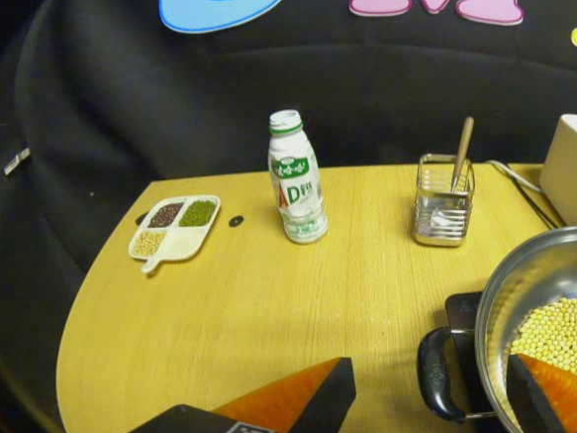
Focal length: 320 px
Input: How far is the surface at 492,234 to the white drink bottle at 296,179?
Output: 29.8 centimeters
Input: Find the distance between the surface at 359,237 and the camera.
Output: 46.0 centimeters
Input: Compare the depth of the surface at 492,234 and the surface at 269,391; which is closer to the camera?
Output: the surface at 269,391
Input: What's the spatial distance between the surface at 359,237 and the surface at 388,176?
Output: 19.1 centimeters
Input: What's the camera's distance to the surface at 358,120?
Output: 62.3 centimeters
